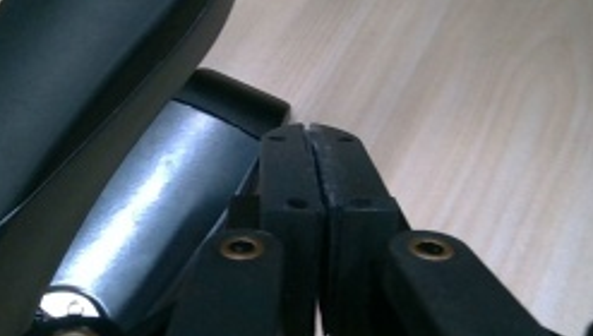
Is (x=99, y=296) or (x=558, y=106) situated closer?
(x=99, y=296)

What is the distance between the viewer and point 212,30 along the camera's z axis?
0.112m

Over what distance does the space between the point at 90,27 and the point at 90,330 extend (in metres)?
0.057

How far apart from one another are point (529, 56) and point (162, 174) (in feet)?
0.515

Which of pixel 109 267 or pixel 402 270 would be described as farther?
pixel 109 267

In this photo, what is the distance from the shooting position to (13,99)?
8.7 centimetres

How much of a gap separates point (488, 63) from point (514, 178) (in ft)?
0.174

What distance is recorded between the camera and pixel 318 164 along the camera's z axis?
9.8cm

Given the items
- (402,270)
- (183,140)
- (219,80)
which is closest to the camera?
(402,270)

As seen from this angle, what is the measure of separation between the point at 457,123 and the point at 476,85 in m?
0.021

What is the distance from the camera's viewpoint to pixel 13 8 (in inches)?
3.69

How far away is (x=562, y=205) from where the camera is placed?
0.188 metres

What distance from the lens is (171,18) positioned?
0.097 meters

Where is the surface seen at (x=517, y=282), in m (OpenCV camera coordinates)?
(0.072, 0.037, 0.174)

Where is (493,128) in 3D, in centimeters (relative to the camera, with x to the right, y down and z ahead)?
(7.5, -1.5, 20.3)

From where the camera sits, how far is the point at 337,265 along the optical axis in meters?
0.081

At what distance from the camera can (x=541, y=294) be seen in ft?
0.566

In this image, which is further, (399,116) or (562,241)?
(399,116)

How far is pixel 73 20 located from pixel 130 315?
8.9 cm

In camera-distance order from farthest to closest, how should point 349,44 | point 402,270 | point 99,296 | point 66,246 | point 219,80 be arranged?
point 349,44, point 219,80, point 99,296, point 66,246, point 402,270

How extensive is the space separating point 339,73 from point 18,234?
151 mm

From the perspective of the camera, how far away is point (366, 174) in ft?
0.304

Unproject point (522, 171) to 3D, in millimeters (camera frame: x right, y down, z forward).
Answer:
(82, 1, 194)
